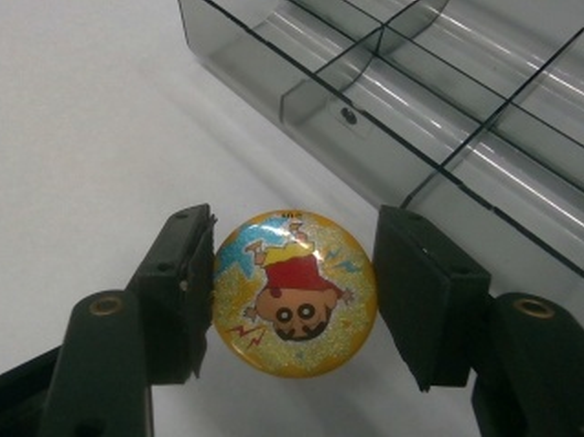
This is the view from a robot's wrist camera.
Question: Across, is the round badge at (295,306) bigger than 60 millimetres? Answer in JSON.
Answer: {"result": false}

